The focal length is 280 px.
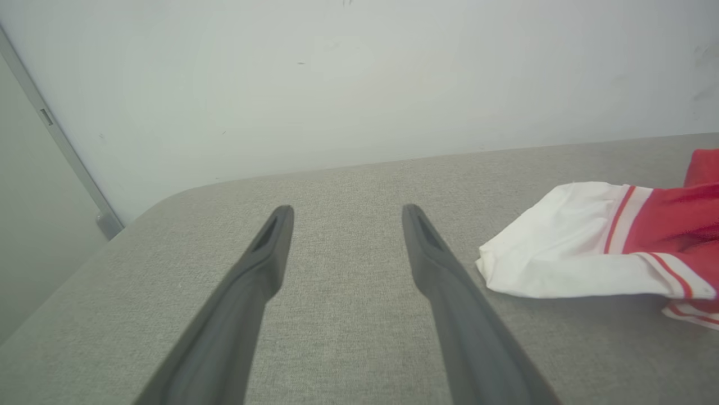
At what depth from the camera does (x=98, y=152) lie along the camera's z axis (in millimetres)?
667

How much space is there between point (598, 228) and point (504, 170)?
0.603 ft

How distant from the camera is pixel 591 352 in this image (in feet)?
0.573

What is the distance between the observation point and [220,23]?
522mm

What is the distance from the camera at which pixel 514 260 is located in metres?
0.221

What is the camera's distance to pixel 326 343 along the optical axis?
20.4cm

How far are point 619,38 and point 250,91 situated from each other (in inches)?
29.74

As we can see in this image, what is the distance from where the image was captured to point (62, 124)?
24.71 inches

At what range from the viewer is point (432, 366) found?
18.3 cm

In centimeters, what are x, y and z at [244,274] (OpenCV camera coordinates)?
(-3.1, 2.2, 7.4)

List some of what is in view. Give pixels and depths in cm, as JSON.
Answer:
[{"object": "grey frame post", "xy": [62, 141], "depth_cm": 63.1}, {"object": "white sleeve", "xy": [561, 253], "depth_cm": 21.0}]

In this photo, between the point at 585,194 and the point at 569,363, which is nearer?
the point at 569,363

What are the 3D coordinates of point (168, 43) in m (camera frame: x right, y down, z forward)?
(-0.383, -0.305, 0.538)

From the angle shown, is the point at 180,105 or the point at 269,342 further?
the point at 180,105

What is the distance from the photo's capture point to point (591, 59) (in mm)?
533

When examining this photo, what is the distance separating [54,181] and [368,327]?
83.7 centimetres

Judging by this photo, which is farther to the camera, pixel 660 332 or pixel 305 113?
pixel 305 113

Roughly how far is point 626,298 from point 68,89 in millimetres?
995
